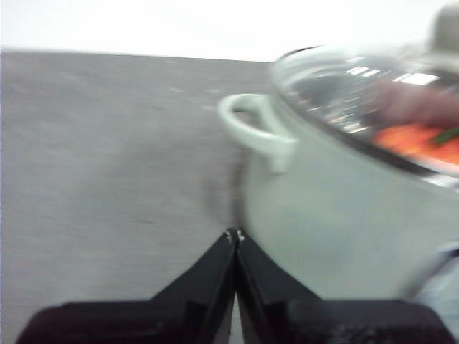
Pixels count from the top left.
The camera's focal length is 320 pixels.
1. Robot, how far forward along the gripper's pointing direction is the lid from your fingertips, in millimeters? Format: JSON
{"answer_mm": 217}
2. In the gripper frame, what is the left/right and up/down move toward the lid, in millimeters? Format: JSON Positive means left and down.
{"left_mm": -154, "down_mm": -23}
